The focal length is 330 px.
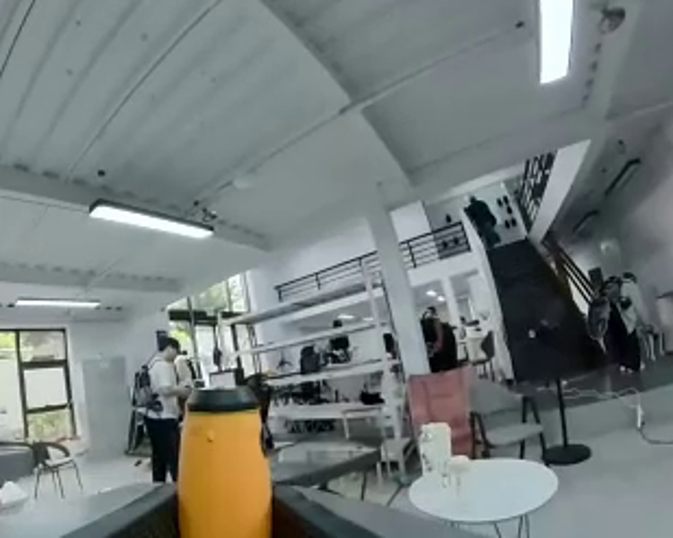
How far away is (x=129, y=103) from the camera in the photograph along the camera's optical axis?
1802 mm

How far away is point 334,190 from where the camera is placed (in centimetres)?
381.4

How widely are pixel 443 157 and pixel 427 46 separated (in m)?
1.63

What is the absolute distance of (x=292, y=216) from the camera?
4197 millimetres

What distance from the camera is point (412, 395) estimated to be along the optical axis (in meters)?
3.17

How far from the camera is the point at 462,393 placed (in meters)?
3.09

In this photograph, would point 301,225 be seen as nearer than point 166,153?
No

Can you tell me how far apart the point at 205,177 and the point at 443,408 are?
10.065ft

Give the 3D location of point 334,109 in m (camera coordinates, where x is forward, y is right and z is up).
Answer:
(2.570, 0.028, 1.220)

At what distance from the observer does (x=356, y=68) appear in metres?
2.22

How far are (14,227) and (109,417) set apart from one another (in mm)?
3794

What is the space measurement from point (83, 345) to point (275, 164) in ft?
15.24

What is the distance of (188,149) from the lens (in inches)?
96.21

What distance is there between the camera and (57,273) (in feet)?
11.47

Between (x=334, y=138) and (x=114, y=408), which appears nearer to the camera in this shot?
(x=334, y=138)

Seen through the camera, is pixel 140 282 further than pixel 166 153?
Yes

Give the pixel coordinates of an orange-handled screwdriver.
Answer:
(225, 532)

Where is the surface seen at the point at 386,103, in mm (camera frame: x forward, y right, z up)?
(2658, 436, 1294)
